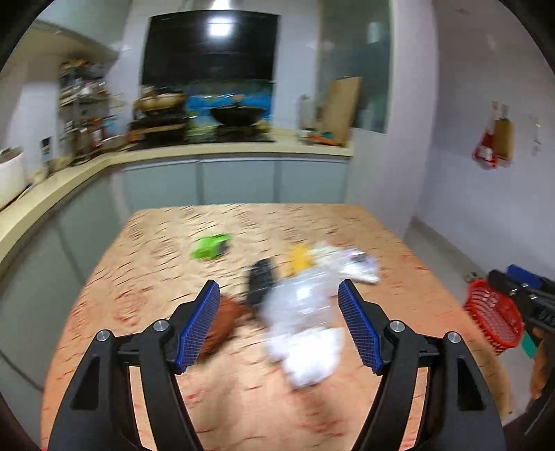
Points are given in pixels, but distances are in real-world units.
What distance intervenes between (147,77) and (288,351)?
1.473m

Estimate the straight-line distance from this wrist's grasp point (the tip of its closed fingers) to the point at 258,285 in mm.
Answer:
143

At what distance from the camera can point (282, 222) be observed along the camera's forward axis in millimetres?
493

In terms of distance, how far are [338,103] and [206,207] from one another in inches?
37.28

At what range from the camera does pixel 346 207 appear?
601 millimetres

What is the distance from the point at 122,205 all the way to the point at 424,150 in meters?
1.482

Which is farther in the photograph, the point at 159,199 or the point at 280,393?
the point at 159,199

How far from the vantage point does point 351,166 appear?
1023 millimetres

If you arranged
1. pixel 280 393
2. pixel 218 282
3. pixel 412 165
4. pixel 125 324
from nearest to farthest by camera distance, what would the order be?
1. pixel 280 393
2. pixel 125 324
3. pixel 218 282
4. pixel 412 165

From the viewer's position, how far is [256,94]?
4.021 ft

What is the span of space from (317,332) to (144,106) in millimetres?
1169

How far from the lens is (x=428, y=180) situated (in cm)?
183.6

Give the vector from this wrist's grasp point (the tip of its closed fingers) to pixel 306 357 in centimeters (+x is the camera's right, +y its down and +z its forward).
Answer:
(2.9, 9.1, 5.4)

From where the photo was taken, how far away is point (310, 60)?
3.810ft

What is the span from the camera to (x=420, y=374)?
17.6 cm

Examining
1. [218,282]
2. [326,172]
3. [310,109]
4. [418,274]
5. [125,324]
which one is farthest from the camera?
[310,109]

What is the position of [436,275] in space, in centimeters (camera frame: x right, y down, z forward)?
(127.5, 35.9, 134.4)

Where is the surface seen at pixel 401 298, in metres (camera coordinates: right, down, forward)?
(0.204, 0.111, 0.298)

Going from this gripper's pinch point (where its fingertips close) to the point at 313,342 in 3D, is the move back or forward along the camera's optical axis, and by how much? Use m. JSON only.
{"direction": "forward", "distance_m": 0.071}

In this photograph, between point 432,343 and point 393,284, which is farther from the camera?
point 393,284

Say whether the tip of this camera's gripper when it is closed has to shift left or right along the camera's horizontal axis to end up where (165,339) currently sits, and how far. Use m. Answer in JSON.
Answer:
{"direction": "left", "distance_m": 0.042}

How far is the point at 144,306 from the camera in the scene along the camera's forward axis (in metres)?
0.248

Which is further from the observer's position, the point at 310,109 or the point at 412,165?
the point at 310,109

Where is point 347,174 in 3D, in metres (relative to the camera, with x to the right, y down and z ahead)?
(0.374, -0.298, 1.074)

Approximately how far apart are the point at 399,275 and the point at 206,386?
35.7 centimetres

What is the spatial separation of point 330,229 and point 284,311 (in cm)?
29.7

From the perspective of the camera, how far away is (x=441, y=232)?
1.752 meters
